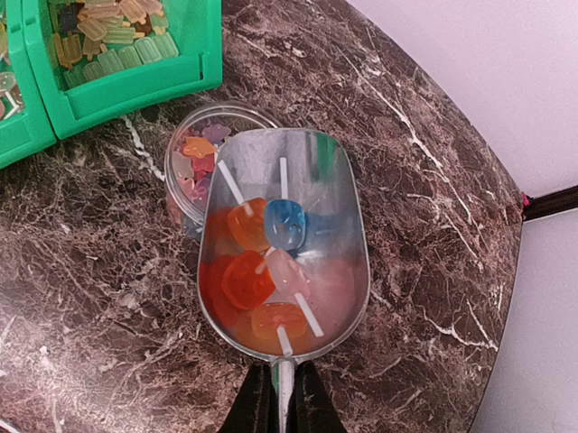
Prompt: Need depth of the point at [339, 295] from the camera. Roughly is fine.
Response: 4 in.

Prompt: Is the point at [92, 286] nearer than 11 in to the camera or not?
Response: Yes.

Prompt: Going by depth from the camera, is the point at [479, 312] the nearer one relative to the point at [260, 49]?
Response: No.

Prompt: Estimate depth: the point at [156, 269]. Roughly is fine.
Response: 8 in.

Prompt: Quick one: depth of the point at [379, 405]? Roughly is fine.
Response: 10 in.

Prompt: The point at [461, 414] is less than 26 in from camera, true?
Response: Yes.

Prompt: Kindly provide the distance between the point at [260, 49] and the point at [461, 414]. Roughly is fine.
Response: 19 in.

